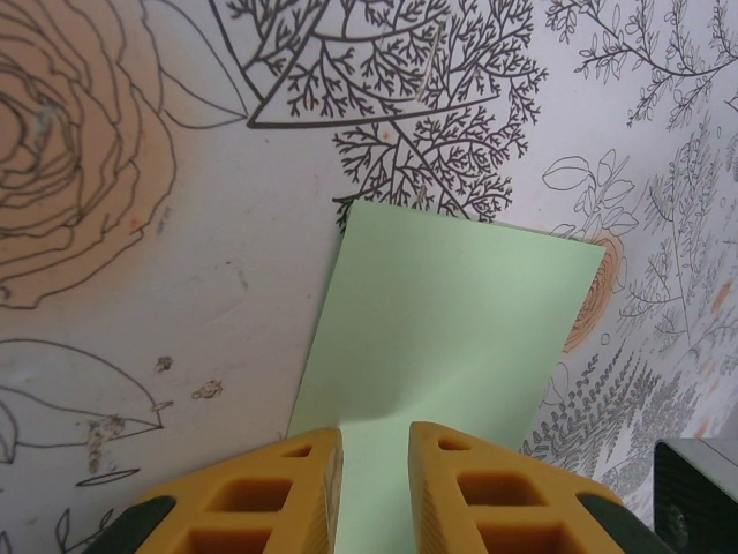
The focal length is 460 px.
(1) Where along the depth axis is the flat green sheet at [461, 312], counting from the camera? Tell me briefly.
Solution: 0.103 m.
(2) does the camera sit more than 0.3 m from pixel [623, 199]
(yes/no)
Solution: no
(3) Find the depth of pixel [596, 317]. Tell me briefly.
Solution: Around 0.154 m.
